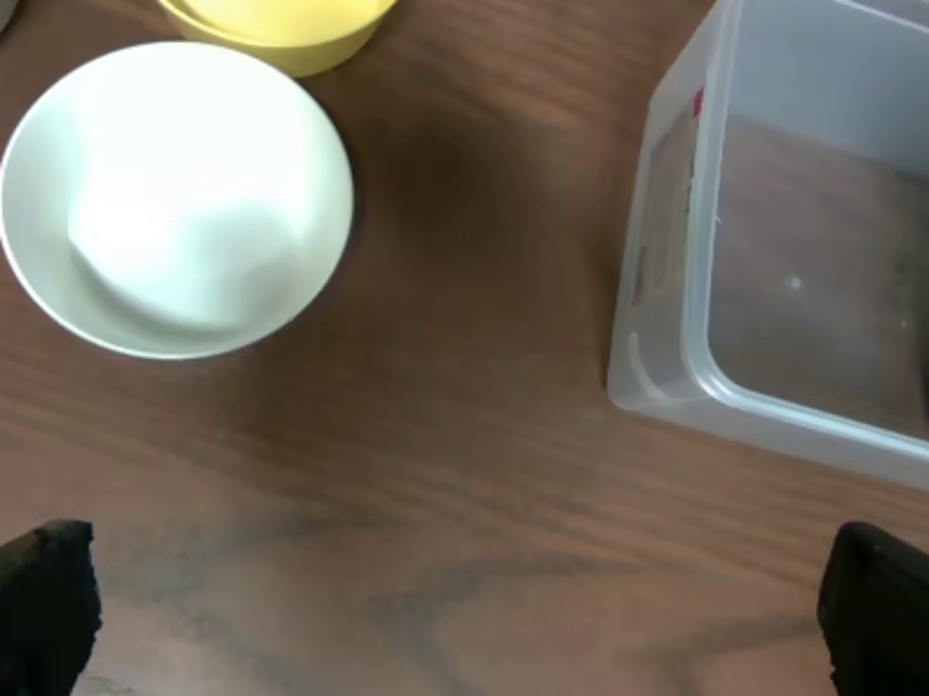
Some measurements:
Is moving left what the white cup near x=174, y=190 must do to come in line with the stationary gripper? Answer: no
Will the fingertips go beyond the white cup if the gripper is pushed forward 0.3 m? Answer: yes
